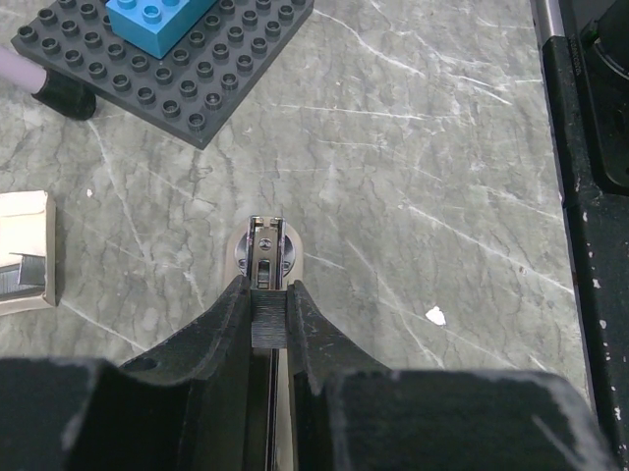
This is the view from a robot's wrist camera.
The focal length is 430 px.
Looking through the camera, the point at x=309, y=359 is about 0.079 meters away.
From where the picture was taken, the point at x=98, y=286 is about 0.190 meters away.
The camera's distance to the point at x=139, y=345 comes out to 0.183 meters.
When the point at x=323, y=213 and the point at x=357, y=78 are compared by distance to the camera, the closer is the point at x=323, y=213.
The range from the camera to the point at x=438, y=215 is 0.229 meters.
